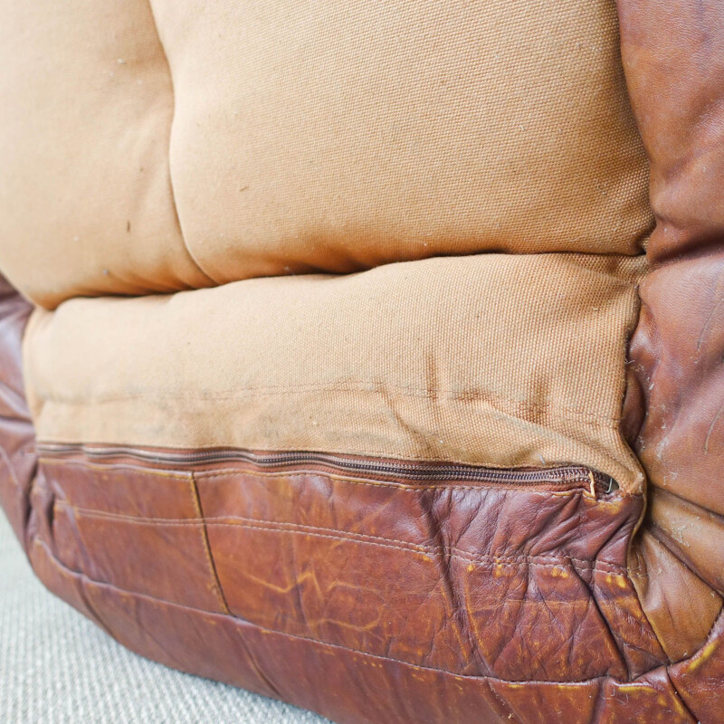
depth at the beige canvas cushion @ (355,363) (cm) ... 83.1
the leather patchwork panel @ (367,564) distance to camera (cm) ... 85.0
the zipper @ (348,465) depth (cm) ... 85.7
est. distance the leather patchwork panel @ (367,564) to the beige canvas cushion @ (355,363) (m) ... 0.164
